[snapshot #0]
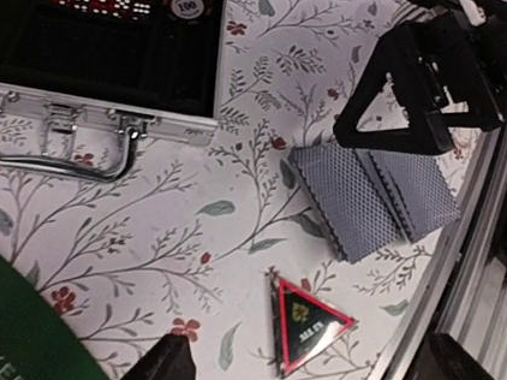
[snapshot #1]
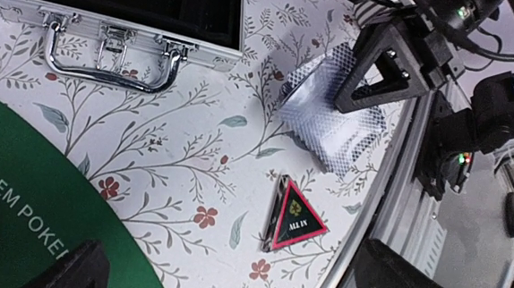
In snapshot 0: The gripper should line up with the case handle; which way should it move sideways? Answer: left
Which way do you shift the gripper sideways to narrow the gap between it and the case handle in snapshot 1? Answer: left
